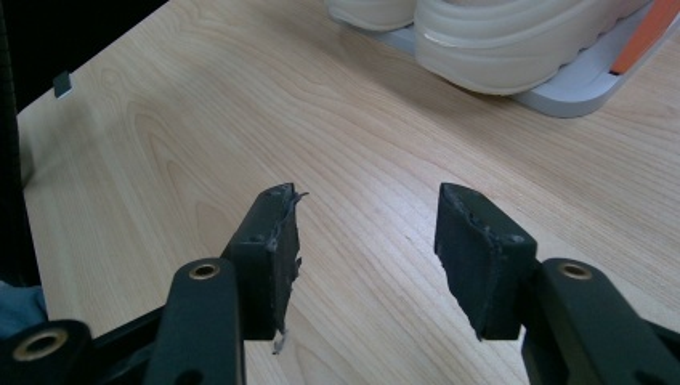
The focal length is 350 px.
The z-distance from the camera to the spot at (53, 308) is twenty-four centimetres.
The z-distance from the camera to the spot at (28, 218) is thirty-one centimetres.
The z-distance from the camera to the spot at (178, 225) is twenty-four centimetres.
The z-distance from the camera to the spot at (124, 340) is six centimetres.
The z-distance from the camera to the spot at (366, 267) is nineteen centimetres.
